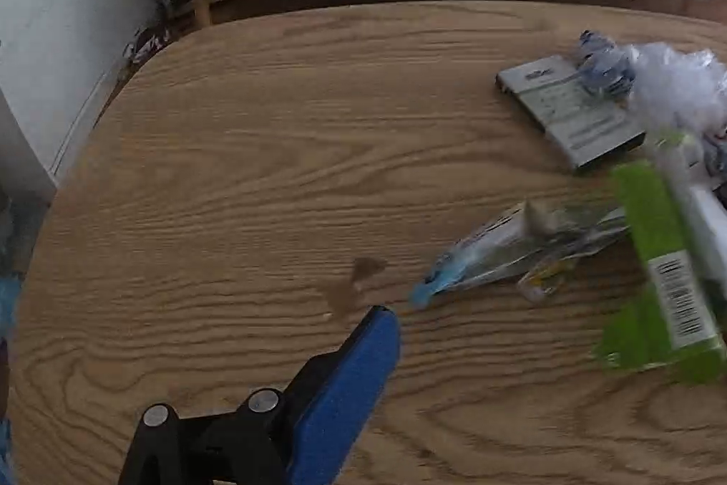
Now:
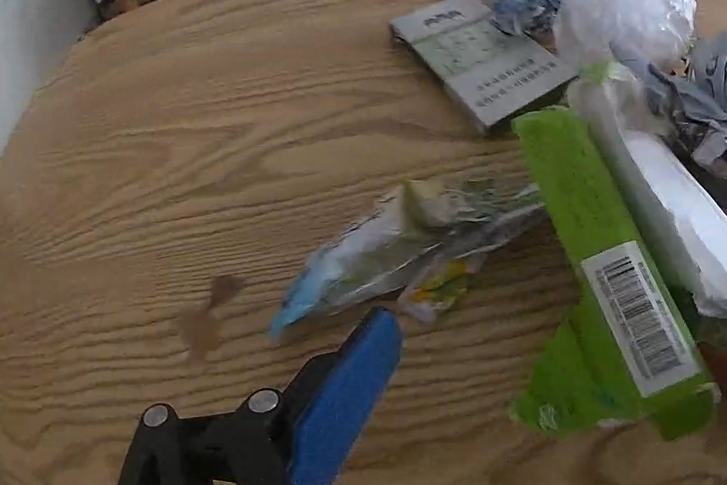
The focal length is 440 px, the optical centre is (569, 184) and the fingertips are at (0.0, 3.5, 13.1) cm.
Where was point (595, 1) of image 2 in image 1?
[661, 77]
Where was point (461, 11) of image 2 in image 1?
[554, 69]
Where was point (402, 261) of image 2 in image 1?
[518, 256]
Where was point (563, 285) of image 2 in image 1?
[628, 283]
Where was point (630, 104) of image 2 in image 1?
[695, 164]
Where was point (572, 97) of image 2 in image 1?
[654, 155]
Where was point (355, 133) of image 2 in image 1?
[472, 160]
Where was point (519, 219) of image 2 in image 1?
[610, 236]
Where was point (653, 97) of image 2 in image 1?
[708, 157]
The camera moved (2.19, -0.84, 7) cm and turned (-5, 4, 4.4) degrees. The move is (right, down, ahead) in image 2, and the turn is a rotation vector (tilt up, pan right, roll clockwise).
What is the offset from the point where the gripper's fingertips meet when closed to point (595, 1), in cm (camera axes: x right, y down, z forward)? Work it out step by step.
Same point in image 1: (661, 77)
Lens distortion: too large to triangulate
Depth ≈ 20.6 cm
Right of the camera ≈ 1.3 cm
Down from the camera ≈ -9.1 cm
Offset = (right, down, depth) - fingertips = (1.3, -9.1, 20.6) - (0.0, 3.5, 13.1) = (1.3, -12.6, 7.5) cm
Between the fingers? no
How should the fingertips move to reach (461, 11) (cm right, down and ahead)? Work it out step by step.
Same point in image 1: (554, 69)
Lens distortion: too large to triangulate
Depth ≈ 23.8 cm
Right of the camera ≈ -6.3 cm
Down from the camera ≈ -10.1 cm
Offset = (right, down, depth) - fingertips = (-6.3, -10.1, 23.8) - (0.0, 3.5, 13.1) = (-6.3, -13.6, 10.7) cm
Between the fingers? no
